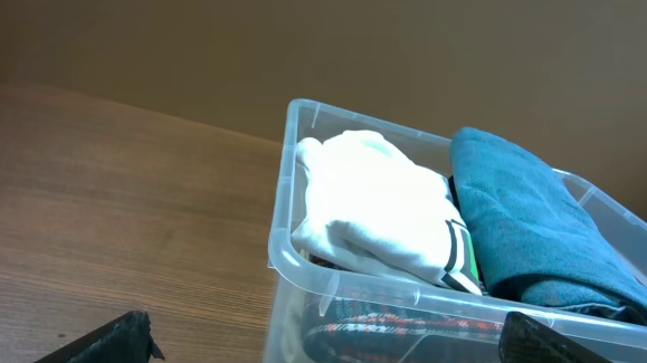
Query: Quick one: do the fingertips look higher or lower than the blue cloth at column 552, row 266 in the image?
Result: Lower
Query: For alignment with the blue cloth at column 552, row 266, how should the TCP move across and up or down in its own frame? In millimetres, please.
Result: Right: 163 mm and down: 85 mm
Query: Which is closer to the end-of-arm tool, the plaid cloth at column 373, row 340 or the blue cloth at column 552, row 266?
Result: The plaid cloth
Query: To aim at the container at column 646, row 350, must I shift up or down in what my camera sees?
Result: Down
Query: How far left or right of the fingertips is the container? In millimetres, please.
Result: Right: 189 mm
